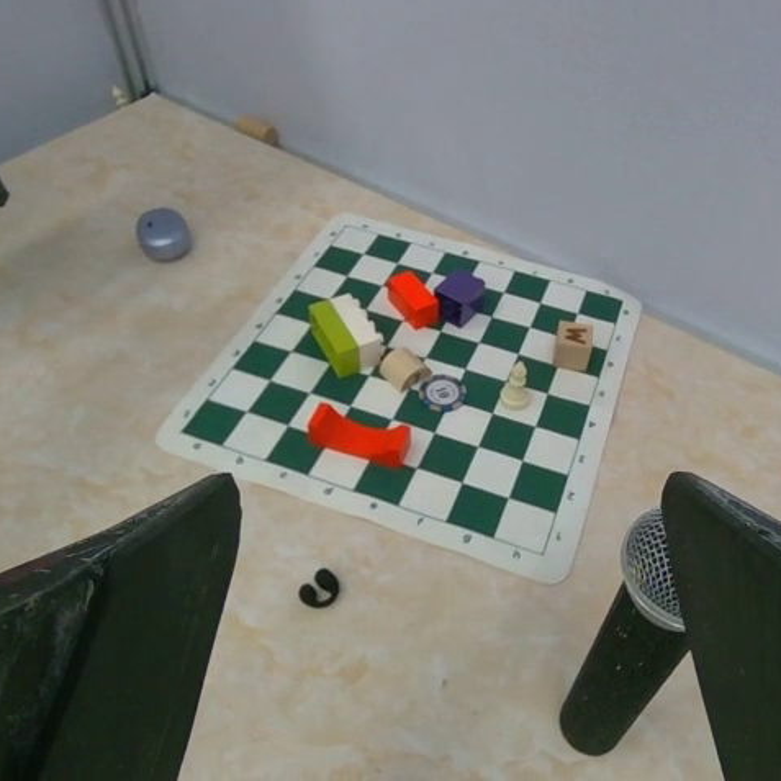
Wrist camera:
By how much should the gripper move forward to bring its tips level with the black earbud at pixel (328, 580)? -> 131 mm.
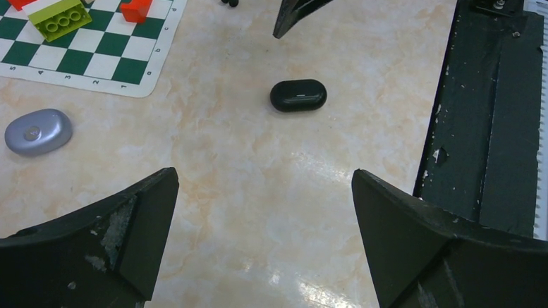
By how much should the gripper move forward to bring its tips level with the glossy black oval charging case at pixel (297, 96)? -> 183 mm.
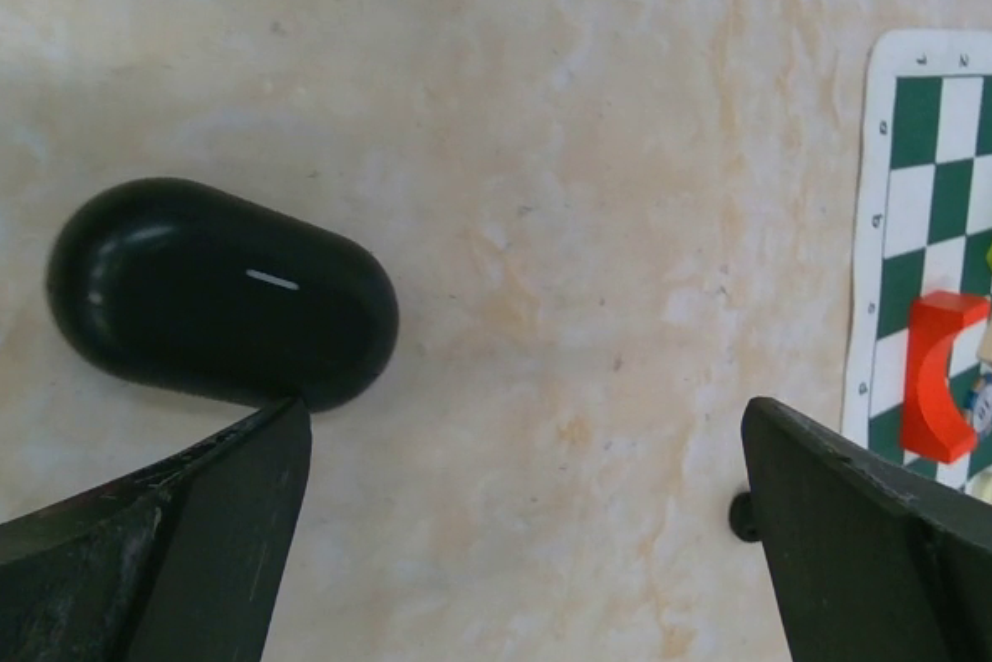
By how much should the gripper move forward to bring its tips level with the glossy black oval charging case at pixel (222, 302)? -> 7 mm.
